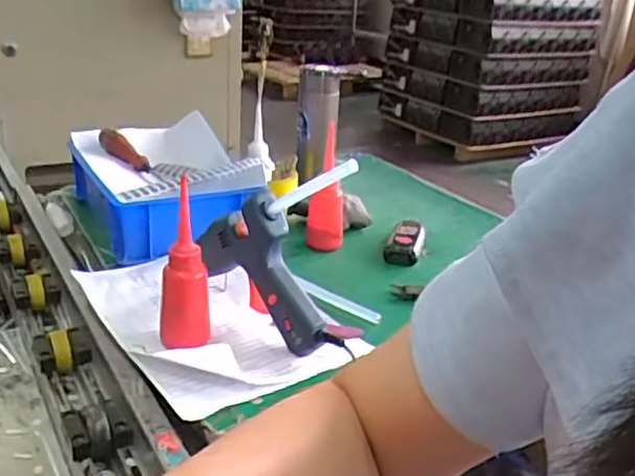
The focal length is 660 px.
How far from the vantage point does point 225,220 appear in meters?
0.681

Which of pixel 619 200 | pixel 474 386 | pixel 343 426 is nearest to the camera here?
pixel 619 200

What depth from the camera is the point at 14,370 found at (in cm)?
76.4

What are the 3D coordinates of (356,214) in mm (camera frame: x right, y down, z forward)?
(57, -35, 966)

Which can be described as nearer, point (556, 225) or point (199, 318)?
point (556, 225)

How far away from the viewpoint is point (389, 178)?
1.184m

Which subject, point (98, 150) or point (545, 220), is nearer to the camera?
point (545, 220)

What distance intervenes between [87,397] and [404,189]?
64.1 centimetres

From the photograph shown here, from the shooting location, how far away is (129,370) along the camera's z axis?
2.063ft

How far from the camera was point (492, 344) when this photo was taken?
0.273 m

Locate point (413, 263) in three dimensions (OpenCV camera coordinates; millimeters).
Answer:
(126, 34, 869)

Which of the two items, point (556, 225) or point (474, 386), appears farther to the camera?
point (474, 386)

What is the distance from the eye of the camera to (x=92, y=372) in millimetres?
705

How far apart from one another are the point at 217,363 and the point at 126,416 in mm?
99

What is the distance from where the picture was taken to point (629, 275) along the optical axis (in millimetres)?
220

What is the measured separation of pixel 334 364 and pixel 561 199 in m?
0.445

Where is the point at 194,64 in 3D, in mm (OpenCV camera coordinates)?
(-373, -527, 2000)

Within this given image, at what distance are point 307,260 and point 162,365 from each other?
312 millimetres

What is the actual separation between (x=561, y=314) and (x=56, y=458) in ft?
1.854

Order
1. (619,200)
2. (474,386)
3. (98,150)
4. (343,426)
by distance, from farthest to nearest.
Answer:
1. (98,150)
2. (343,426)
3. (474,386)
4. (619,200)

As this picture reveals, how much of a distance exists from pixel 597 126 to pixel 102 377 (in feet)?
1.947

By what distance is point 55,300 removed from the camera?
0.848 m

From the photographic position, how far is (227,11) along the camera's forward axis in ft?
6.092
